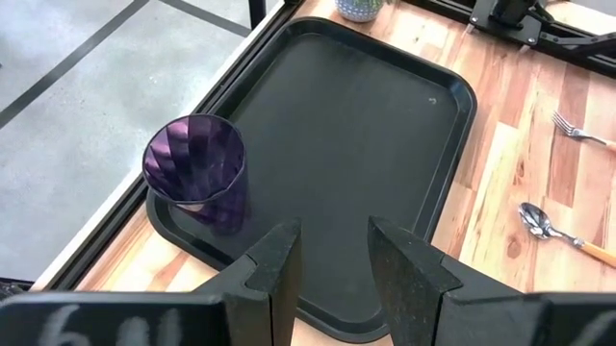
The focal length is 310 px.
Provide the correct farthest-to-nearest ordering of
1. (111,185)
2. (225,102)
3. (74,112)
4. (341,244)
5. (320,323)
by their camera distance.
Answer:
(74,112)
(111,185)
(225,102)
(341,244)
(320,323)

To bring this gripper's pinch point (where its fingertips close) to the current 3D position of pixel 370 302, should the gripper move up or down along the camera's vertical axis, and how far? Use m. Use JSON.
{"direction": "down", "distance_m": 0.133}

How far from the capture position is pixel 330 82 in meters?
0.526

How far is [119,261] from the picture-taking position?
37.4cm

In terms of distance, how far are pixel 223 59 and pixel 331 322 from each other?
162.6 cm

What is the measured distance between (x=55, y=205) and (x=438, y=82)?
58.89 inches

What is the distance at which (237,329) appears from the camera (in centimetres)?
3.9

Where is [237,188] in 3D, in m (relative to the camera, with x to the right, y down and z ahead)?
(-0.066, 0.012, 0.282)

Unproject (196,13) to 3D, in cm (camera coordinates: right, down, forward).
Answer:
(-67.3, -96.4, 183.7)

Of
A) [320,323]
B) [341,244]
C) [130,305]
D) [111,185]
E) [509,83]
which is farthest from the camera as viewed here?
[111,185]

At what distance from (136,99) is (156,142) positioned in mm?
1482

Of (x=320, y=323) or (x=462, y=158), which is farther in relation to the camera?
(x=462, y=158)

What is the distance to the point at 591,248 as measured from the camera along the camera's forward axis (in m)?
0.417

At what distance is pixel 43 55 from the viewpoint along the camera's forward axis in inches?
64.17

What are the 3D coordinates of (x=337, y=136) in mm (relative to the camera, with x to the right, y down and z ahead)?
(41, -60, 476)

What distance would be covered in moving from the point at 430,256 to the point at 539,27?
718 millimetres

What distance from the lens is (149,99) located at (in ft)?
5.020

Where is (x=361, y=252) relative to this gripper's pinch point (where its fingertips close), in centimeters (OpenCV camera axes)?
(5.6, 7.9, 29.0)

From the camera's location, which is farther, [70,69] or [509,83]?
[70,69]

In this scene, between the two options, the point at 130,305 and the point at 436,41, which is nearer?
the point at 130,305

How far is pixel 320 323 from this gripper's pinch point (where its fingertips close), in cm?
27.6

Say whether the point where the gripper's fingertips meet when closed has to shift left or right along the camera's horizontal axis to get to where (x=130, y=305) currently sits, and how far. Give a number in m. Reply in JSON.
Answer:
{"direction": "left", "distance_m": 0.030}

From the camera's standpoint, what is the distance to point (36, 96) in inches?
59.17

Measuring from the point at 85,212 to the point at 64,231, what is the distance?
0.095 meters

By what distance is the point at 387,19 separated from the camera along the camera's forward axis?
610 mm

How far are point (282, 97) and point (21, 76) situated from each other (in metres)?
1.798

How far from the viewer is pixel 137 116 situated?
1.482 metres
